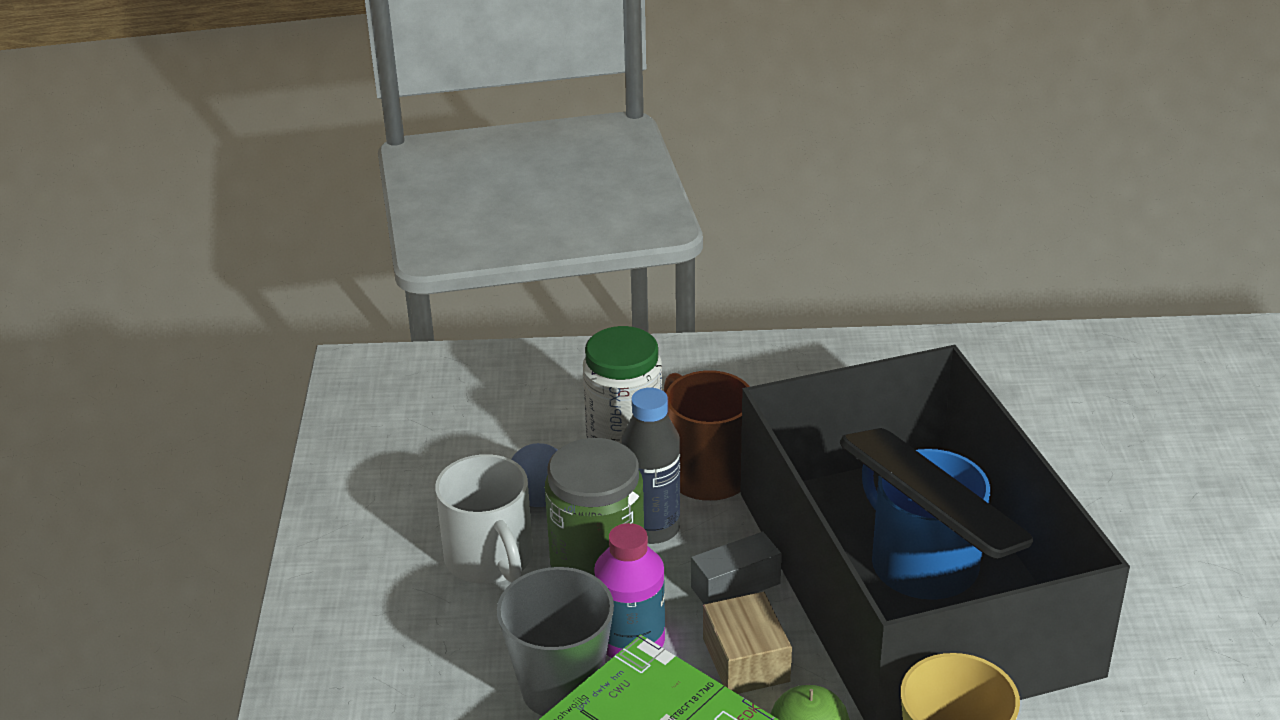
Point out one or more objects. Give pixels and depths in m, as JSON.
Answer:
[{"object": "block", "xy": [747, 643], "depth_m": 1.333}, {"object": "mug", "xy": [923, 542], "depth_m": 1.385}]

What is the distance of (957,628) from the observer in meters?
1.261

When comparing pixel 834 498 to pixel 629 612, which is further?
pixel 834 498

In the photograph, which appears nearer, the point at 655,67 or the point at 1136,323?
the point at 1136,323

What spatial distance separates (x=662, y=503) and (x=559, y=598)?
0.513 ft

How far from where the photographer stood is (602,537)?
4.563ft

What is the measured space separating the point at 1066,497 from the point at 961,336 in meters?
0.399

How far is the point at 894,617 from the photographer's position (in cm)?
140.5

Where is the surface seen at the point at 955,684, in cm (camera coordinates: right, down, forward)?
(23.1, 23.8, 125.2)

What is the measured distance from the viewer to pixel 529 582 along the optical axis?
1.332 meters

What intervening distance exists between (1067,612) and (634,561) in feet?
1.086

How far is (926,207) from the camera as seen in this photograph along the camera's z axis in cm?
334.9

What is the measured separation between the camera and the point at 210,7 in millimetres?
4041

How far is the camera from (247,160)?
3.557 m

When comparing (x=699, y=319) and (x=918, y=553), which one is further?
(x=699, y=319)

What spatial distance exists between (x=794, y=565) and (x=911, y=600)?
102 mm

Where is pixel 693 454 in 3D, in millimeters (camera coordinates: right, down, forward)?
(47, 83, 1504)

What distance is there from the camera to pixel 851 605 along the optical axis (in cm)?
129.6
